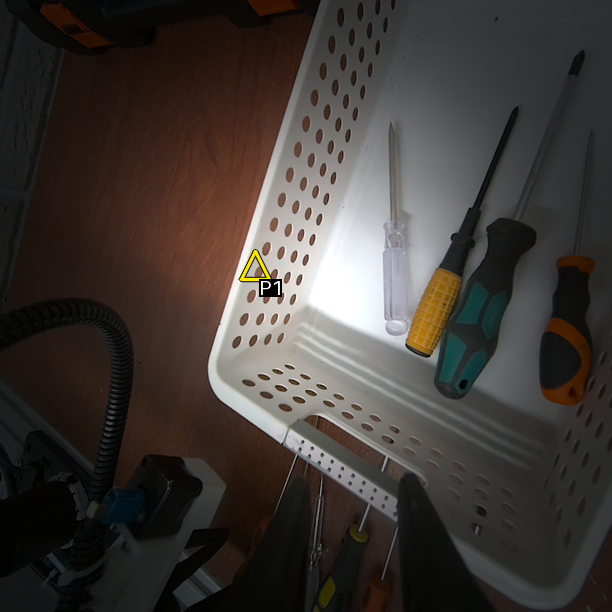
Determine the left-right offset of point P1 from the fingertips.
left by 2.3 inches
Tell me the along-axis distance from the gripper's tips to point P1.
5.4 inches
